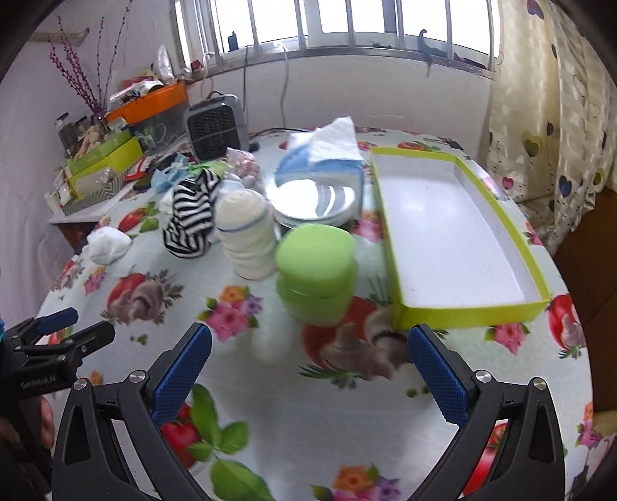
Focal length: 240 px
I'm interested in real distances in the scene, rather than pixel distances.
Now find how far point (404, 74) is from point (247, 325).
Answer: around 69.0 centimetres
What depth would a depth sensor at the camera report for point (366, 370)?
Answer: around 14.6 centimetres
Let me know the depth of point (482, 186).
Answer: around 23.8 centimetres
Estimate the distance between the camera and point (404, 74).
Answer: around 45.6 centimetres
distance from point (366, 370) to point (438, 350)?
Answer: around 7.8 centimetres
which is nearer, point (438, 350) or point (247, 325)
Answer: point (438, 350)
Where along the depth axis is point (135, 274), counting from the camera?
Answer: around 23.2 centimetres
Range to point (504, 202)?
Answer: around 25.6 centimetres
